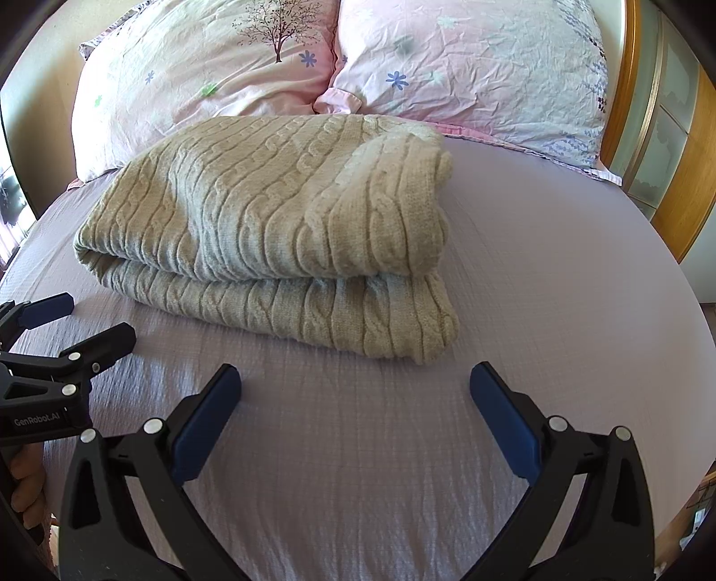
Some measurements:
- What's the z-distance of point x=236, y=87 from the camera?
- ~9.9 inches
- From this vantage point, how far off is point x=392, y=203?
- ~3.4 inches
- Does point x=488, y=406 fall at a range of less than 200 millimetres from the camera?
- yes
